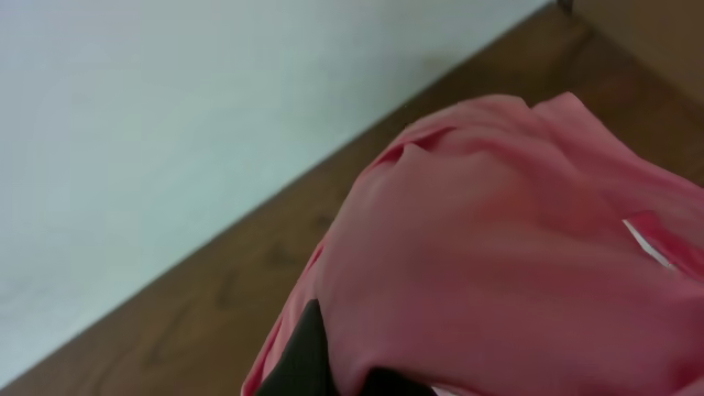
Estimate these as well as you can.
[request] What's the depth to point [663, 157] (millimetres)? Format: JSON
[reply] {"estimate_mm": 328}
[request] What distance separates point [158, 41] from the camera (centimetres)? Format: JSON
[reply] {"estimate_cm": 27.3}
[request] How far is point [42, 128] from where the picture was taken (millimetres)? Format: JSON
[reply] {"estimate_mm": 285}
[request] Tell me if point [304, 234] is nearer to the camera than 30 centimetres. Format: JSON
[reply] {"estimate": false}
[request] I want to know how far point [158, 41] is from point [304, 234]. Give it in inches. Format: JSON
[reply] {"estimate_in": 10.3}
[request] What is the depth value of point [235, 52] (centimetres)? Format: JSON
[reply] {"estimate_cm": 30.8}
